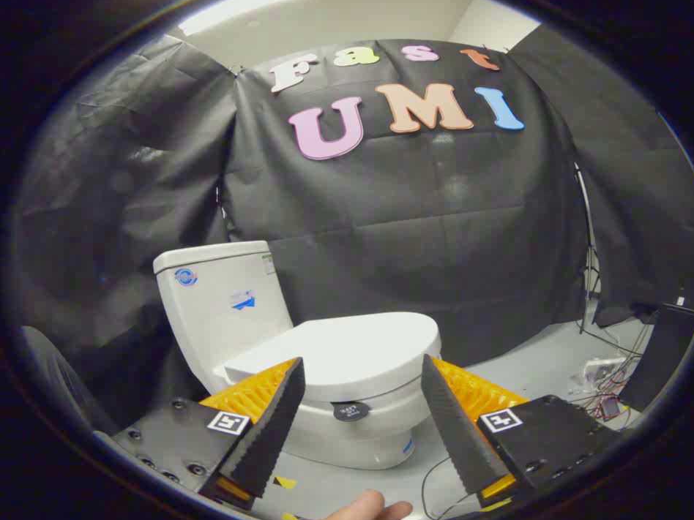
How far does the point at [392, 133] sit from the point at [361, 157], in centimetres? 16.4 centimetres
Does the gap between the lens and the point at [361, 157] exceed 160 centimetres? No
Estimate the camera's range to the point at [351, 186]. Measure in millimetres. It's 805 millimetres away.
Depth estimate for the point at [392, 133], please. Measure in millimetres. It's about 760 millimetres away.
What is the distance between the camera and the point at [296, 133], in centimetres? Around 84.0 centimetres.
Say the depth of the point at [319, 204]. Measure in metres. About 0.838 metres.
